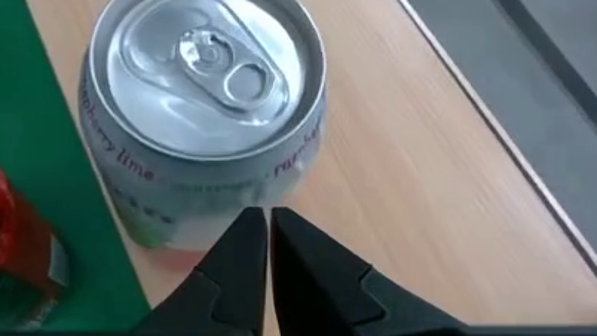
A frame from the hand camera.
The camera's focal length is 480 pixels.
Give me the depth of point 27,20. 27.5 cm
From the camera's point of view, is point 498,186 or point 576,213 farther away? Point 576,213
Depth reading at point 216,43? 12.5 cm
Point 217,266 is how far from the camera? 7.5 cm
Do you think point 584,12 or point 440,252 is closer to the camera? Point 440,252
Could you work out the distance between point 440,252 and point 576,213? 122.1 cm
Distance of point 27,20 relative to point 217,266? 27.4 cm
